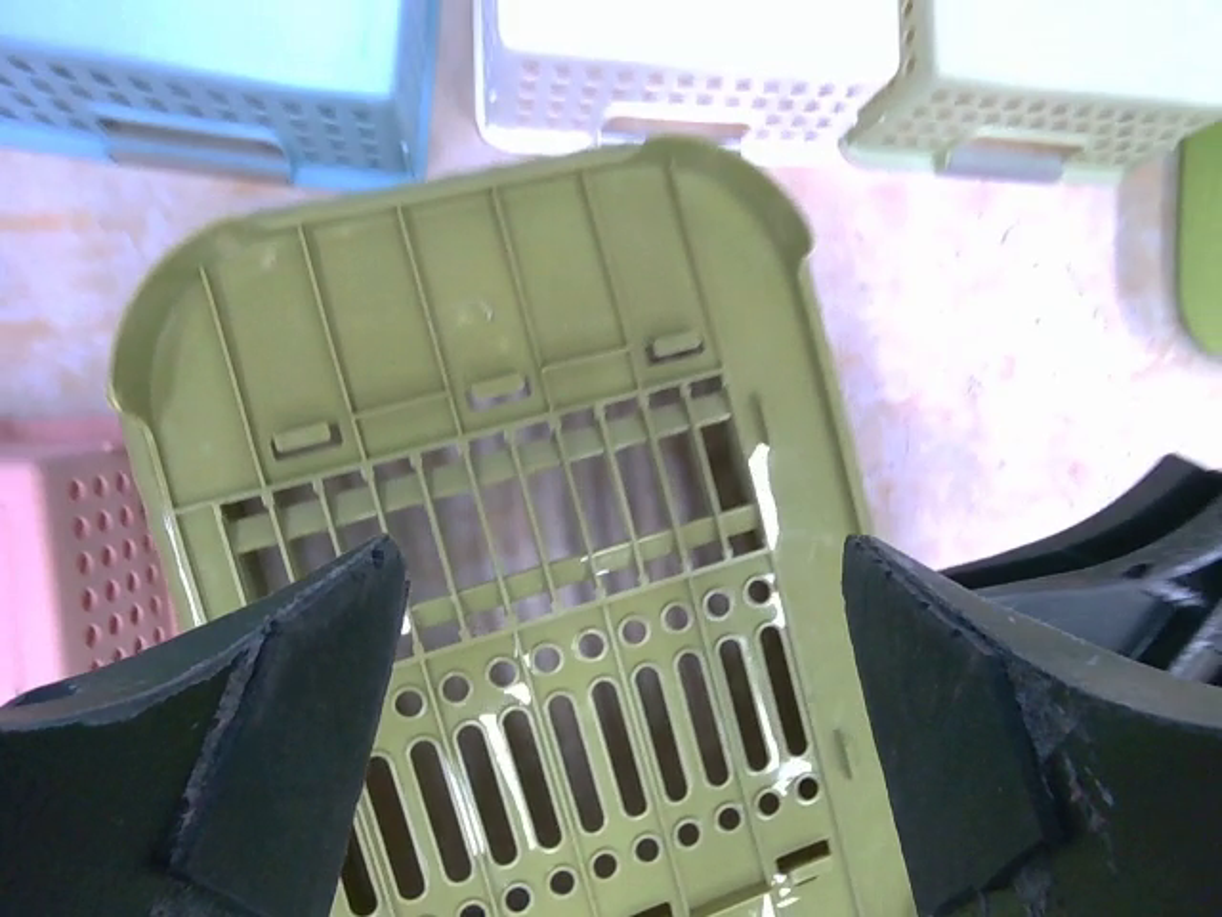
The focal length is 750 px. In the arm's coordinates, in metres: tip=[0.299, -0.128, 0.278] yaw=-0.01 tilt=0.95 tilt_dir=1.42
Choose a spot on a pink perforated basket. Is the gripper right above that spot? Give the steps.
Pink perforated basket: at (83, 591)
Where the gripper would land: (564, 534)
Error right in the image ≈ -0.178 m
Error up in the image ≈ -0.023 m
Image right, in the arm's axes = (cos(yaw), sin(yaw)) = (cos(-0.01), sin(-0.01)) = (1.000, -0.010)
Image up, in the arm's axes = (-sin(yaw), cos(yaw)) = (0.010, 1.000)
Move = error right × image right + error up × image up = -0.178 × (1.000, -0.010) + (-0.023) × (0.010, 1.000) = (-0.178, -0.021) m
New position = tip + move = (0.299, -0.128) + (-0.178, -0.021) = (0.121, -0.149) m
Distance to move = √((-0.178)² + (-0.021)²) = 0.179 m
Lined up (within 0.02 m)? 0.179 ≥ 0.02, so no
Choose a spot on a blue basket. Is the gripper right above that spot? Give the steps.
Blue basket: at (281, 90)
Where the gripper would land: (564, 534)
Error right in the image ≈ -0.113 m
Error up in the image ≈ 0.180 m
Image right, in the arm's axes = (cos(yaw), sin(yaw)) = (cos(-0.01), sin(-0.01)) = (1.000, -0.010)
Image up, in the arm's axes = (-sin(yaw), cos(yaw)) = (0.010, 1.000)
Move = error right × image right + error up × image up = -0.113 × (1.000, -0.010) + 0.180 × (0.010, 1.000) = (-0.111, 0.181) m
New position = tip + move = (0.299, -0.128) + (-0.111, 0.181) = (0.188, 0.053) m
Distance to move = √((-0.111)² + 0.181²) = 0.212 m
Lined up (within 0.02 m)? 0.212 ≥ 0.02, so no
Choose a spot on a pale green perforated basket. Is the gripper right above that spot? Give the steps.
Pale green perforated basket: at (548, 373)
Where the gripper would land: (564, 534)
Error right in the image ≈ -0.007 m
Error up in the image ≈ 0.056 m
Image right, in the arm's axes = (cos(yaw), sin(yaw)) = (cos(-0.01), sin(-0.01)) = (1.000, -0.010)
Image up, in the arm's axes = (-sin(yaw), cos(yaw)) = (0.010, 1.000)
Move = error right × image right + error up × image up = -0.007 × (1.000, -0.010) + 0.056 × (0.010, 1.000) = (-0.006, 0.056) m
New position = tip + move = (0.299, -0.128) + (-0.006, 0.056) = (0.293, -0.072) m
Distance to move = √((-0.006)² + 0.056²) = 0.056 m
Lined up (within 0.02 m)? 0.056 ≥ 0.02, so no
